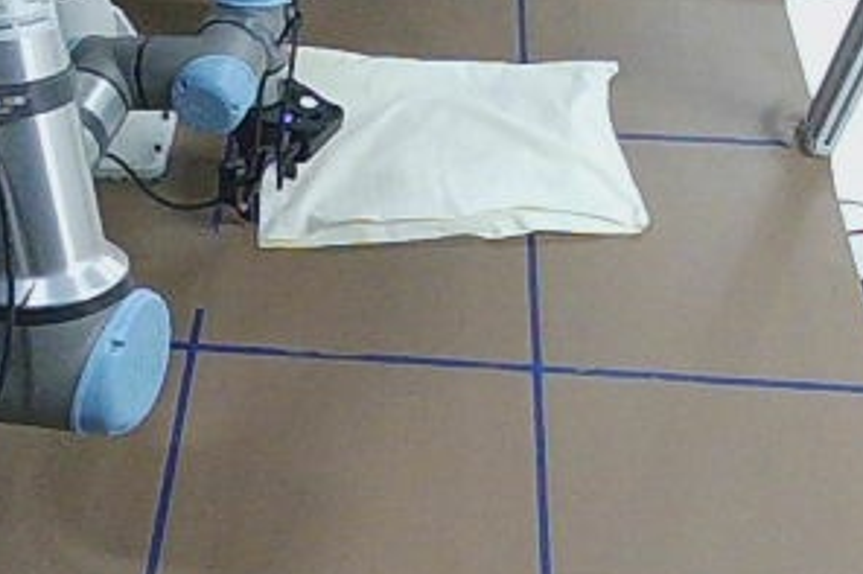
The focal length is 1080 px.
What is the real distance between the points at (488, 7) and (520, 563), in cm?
92.1
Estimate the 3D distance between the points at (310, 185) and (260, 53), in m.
0.29
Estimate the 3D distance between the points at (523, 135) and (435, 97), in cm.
14.0
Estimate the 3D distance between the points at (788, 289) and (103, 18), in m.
0.90
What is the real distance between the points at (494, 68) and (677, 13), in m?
0.33
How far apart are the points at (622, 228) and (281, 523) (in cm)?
59.0
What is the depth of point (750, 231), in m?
1.36
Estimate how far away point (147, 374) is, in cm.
84.5
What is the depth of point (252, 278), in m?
1.31
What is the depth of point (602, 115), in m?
1.46
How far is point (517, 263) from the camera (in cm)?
132.7
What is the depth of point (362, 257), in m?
1.33
